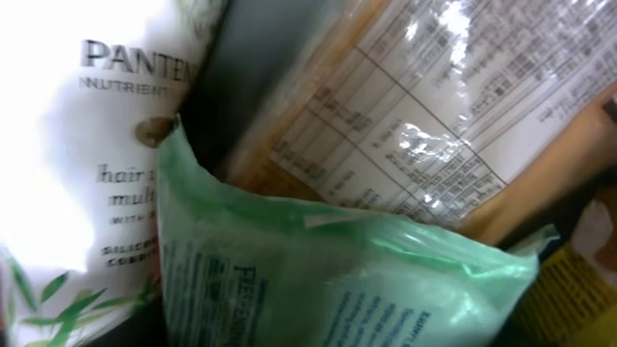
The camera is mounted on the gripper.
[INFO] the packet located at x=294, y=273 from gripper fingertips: 0.039 metres
